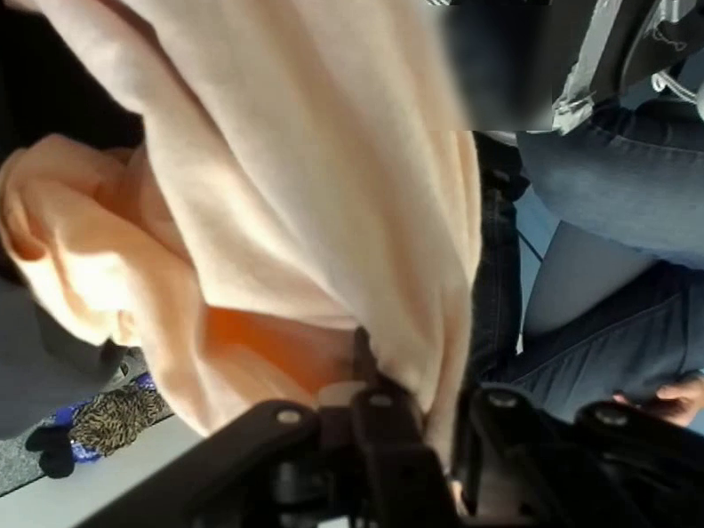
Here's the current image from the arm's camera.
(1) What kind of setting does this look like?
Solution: It looks like an indoor space with at least one person in jeans close by.
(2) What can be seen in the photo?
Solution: Peach cloth, black gripper parts, blue jeans, part of a hand, a patterned item
(3) Estimate the distance from the camera to the spot at <680, 114>. In meters, please.
Solution: 0.740
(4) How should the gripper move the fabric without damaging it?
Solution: Pinch a fold firmly and lift slowly, keeping the loose parts from snagging on anything.
